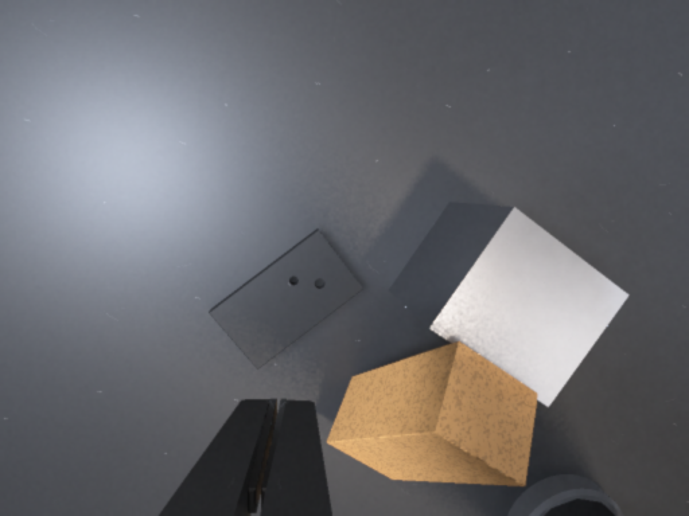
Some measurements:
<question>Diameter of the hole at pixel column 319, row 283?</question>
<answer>around 0.7 cm</answer>
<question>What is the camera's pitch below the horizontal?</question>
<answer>around 78 degrees</answer>
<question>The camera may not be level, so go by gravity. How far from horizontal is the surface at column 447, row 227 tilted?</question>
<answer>around 90 degrees</answer>
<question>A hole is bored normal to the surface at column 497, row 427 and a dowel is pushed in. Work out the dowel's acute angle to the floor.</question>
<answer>around 53 degrees</answer>
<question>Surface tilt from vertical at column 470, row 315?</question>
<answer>around 90 degrees</answer>
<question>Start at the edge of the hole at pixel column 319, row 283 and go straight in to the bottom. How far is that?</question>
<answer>around 0.6 cm</answer>
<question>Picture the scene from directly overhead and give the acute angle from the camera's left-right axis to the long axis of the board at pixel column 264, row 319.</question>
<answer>around 36 degrees</answer>
